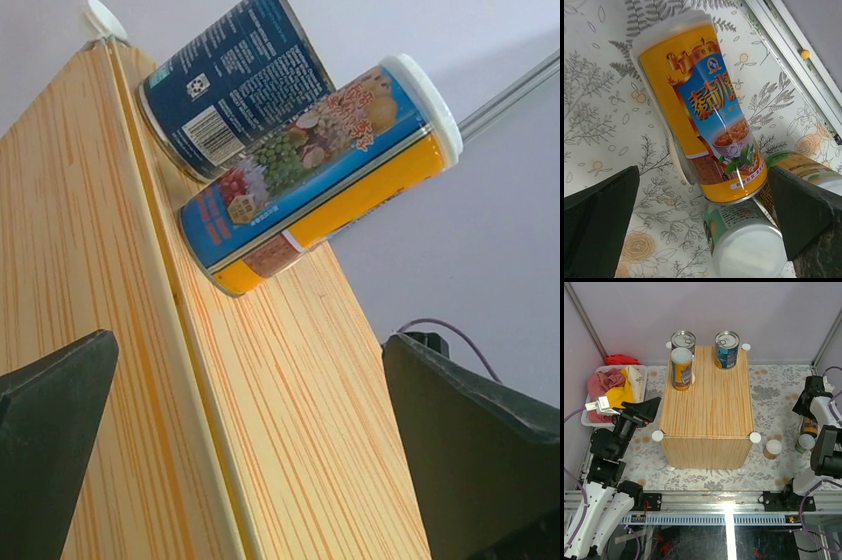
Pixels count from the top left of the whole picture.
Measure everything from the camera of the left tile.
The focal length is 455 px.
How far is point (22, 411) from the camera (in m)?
0.10
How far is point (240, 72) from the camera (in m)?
0.27
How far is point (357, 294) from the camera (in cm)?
103.1
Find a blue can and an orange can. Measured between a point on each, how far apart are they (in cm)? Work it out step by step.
Blue can: at (230, 88), depth ~ 27.2 cm
Orange can: at (323, 175), depth ~ 21.8 cm
Gap in the image plane ~ 8.2 cm
Depth gap = 27.2 - 21.8 = 5.4 cm
Straight-line distance = sqrt(gap in the image plane**2 + depth gap**2) = sqrt(8.2**2 + 5.4**2) = 9.8 cm
